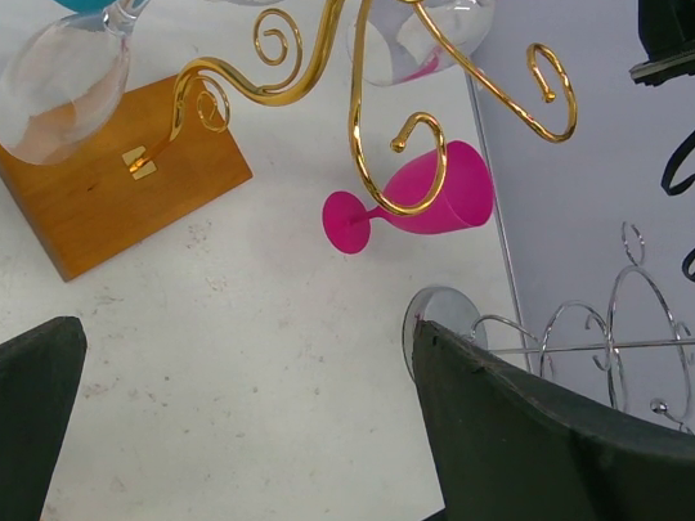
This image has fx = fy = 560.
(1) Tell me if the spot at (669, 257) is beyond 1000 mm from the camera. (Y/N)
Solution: N
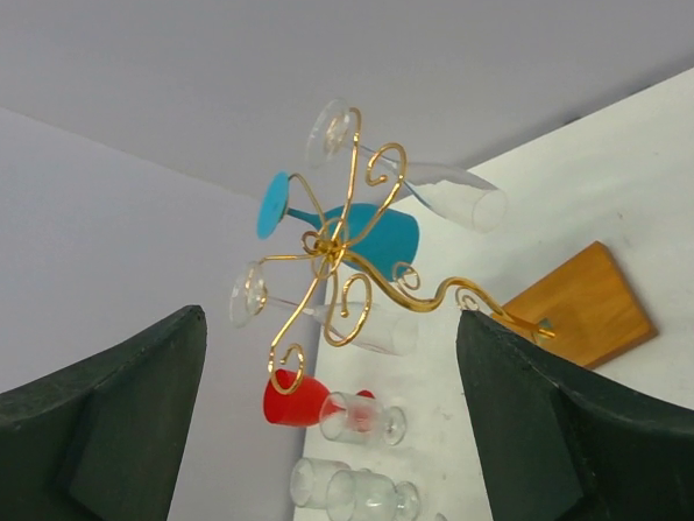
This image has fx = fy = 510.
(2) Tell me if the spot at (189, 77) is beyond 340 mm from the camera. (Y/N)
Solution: Y
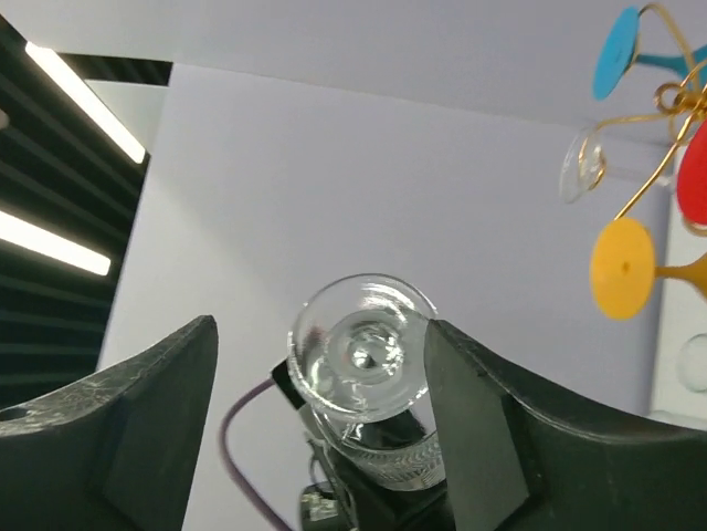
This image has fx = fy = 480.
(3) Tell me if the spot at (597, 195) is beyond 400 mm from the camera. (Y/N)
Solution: Y
